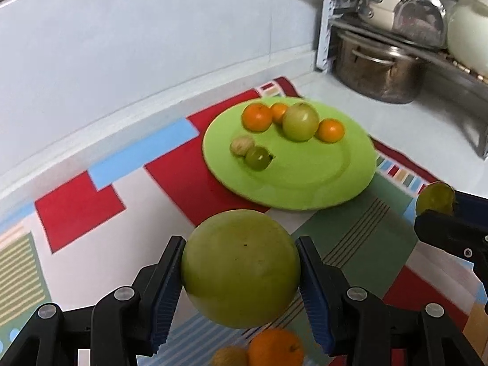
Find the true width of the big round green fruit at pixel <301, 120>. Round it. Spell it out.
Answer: two inches
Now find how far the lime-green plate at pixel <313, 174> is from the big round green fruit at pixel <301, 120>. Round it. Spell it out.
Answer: three inches
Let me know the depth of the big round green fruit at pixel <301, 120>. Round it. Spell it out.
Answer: thirteen inches
